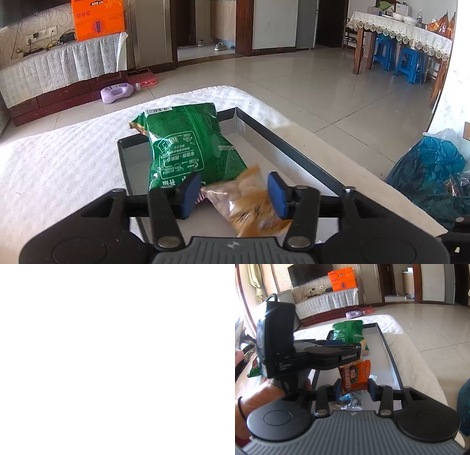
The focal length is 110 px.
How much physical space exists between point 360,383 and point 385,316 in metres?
0.43

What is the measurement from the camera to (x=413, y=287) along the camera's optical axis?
2196mm

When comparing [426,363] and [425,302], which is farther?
[425,302]

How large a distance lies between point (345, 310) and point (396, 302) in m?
1.29

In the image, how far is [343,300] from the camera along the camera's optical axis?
5.445 ft

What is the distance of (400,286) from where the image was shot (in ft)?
9.21

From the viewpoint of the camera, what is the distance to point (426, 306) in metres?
1.84

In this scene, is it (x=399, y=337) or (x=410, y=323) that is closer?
(x=399, y=337)

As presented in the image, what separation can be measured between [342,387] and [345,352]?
0.05 metres

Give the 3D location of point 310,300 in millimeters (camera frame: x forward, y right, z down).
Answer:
(1646, -787, -948)

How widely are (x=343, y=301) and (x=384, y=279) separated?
214.7 centimetres

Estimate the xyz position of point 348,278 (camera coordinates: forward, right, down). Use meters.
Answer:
(1.422, -0.092, -1.195)

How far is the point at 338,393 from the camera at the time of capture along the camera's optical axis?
104 mm

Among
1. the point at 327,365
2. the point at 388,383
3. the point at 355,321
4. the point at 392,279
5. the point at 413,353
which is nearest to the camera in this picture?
the point at 327,365

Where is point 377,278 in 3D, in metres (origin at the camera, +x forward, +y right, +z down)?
(1.729, 0.441, -1.490)

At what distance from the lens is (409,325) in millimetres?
1300

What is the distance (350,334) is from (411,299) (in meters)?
2.98

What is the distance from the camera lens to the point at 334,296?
1.61 m

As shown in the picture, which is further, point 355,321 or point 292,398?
point 355,321

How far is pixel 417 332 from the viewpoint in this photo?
1156 millimetres

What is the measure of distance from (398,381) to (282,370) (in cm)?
17.5

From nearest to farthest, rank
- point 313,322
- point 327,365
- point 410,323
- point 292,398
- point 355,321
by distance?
point 292,398
point 327,365
point 355,321
point 410,323
point 313,322

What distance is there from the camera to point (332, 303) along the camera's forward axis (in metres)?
1.71
